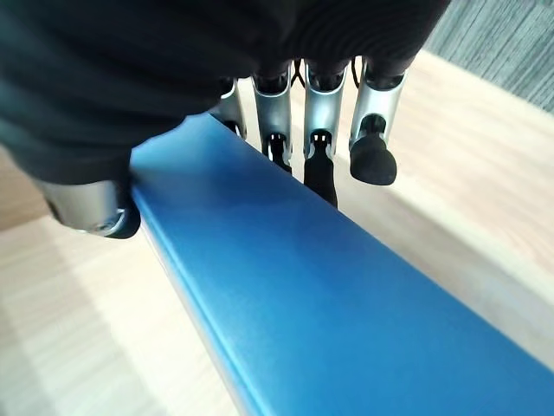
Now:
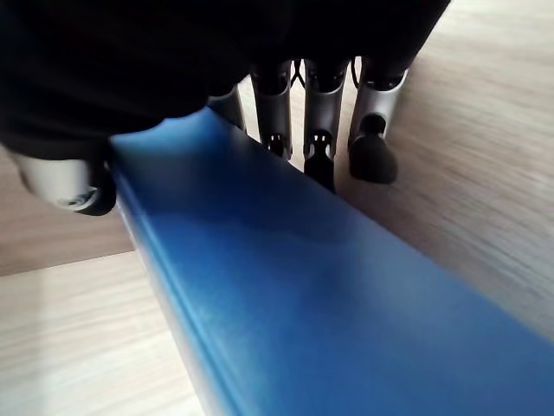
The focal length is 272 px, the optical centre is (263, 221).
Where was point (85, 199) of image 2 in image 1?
on the gripper
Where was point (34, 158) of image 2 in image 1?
on the gripper
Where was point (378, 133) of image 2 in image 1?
on the gripper
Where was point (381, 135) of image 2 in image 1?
on the gripper
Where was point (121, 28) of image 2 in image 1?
on the gripper
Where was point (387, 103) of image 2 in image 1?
on the gripper
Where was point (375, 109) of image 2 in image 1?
on the gripper
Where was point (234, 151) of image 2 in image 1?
on the gripper
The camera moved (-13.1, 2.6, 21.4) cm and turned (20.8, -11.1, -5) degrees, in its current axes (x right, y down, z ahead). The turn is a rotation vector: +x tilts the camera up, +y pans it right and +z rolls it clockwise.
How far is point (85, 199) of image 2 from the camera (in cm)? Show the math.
Match in image 1: it moves with the camera, so can't triangulate
Depth by eye ≈ 9.3 cm
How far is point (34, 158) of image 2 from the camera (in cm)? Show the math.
Match in image 1: it moves with the camera, so can't triangulate
Depth by eye ≈ 7.2 cm
